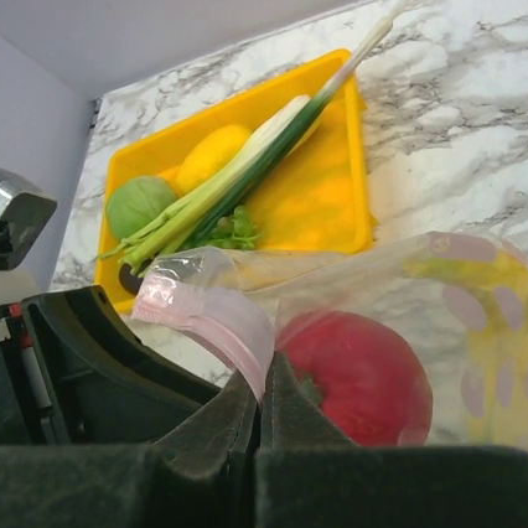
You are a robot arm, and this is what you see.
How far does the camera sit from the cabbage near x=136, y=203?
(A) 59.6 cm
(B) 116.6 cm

A

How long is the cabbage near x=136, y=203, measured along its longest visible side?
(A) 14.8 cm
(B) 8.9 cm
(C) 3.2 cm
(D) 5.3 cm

B

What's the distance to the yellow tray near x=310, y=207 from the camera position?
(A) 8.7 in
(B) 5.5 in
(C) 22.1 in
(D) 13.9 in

C

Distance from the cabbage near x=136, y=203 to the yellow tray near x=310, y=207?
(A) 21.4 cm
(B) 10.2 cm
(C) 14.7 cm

A

